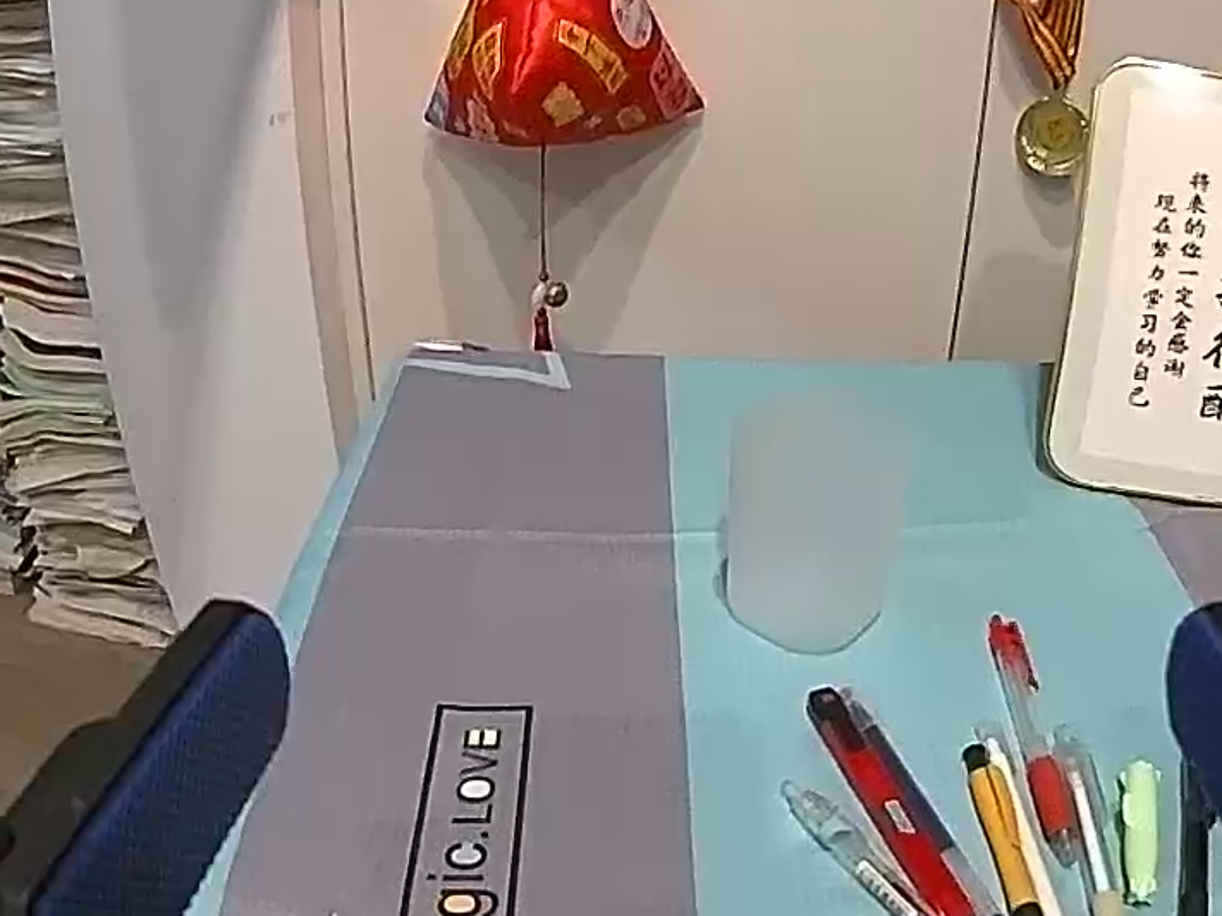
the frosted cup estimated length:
0.11 m
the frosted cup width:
0.07 m
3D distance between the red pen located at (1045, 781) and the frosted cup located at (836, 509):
0.14 m
